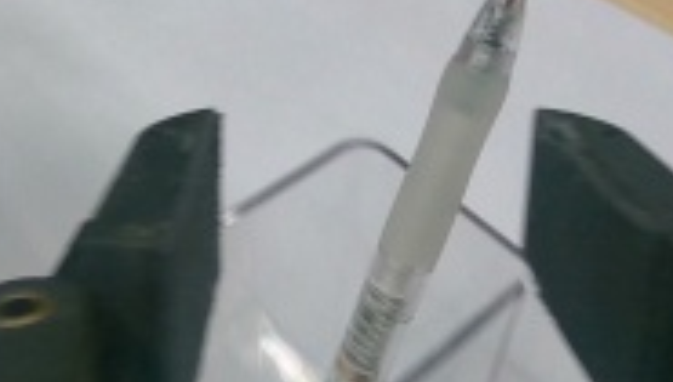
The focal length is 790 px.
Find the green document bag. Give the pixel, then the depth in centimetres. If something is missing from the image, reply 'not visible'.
not visible
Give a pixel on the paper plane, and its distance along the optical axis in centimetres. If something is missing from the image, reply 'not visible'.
not visible
